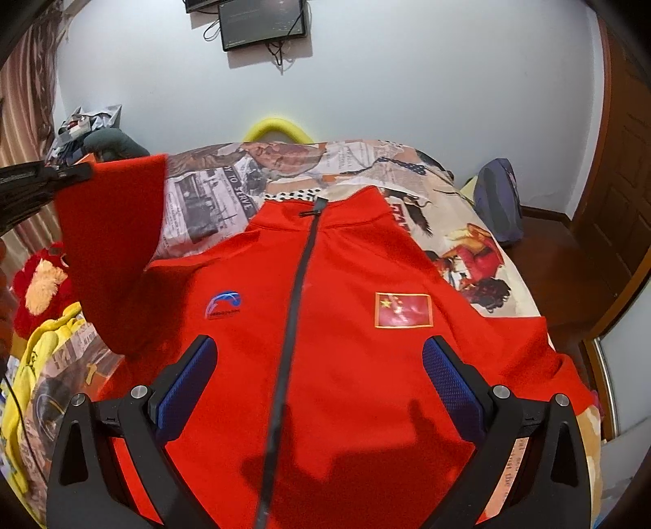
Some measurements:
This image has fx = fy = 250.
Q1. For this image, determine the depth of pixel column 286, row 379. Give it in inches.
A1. Looks like 8.0 inches.

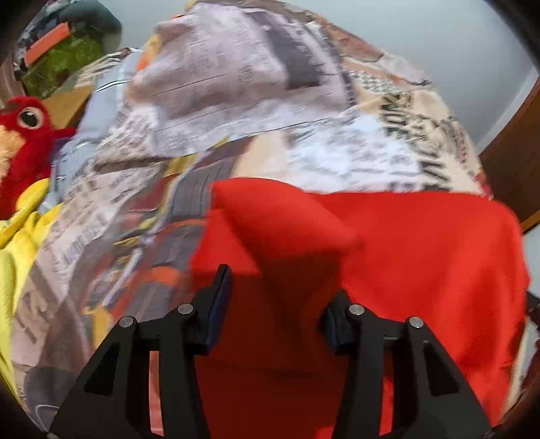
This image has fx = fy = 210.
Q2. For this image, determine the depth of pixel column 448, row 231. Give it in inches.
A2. Looks like 4.5 inches.

